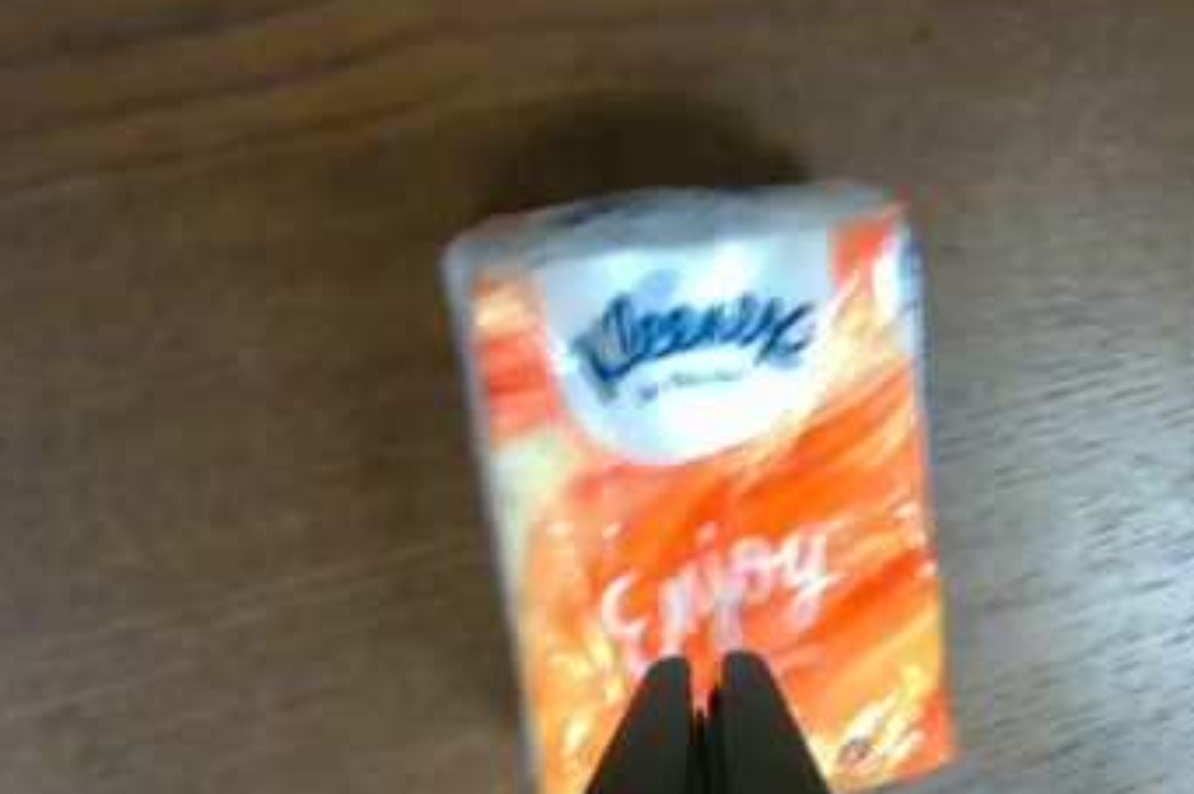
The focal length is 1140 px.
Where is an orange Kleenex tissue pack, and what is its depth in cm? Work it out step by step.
Location: (688, 316)
Edges: (496, 531), (921, 464)
Size in pixels = sqrt((921 - 496)^2 + (531 - 464)^2) = 430 px
Real size: about 5.1 cm
Depth = focal length * real size / size in pixels = 1140 * 5.1 / 430 = 13.5 cm
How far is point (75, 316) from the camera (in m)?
0.13
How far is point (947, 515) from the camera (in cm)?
17.2
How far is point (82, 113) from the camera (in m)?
0.13
